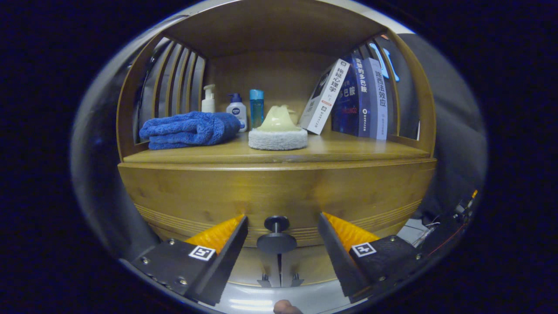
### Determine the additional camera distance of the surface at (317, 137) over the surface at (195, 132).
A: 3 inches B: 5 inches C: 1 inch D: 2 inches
A: 3 inches

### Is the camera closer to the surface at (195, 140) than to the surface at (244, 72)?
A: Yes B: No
A: Yes

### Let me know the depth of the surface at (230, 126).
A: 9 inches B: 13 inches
A: 9 inches

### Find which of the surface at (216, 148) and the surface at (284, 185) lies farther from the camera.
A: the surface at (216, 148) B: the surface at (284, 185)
A: the surface at (216, 148)

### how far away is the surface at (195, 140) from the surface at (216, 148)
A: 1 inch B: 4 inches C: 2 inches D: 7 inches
C: 2 inches

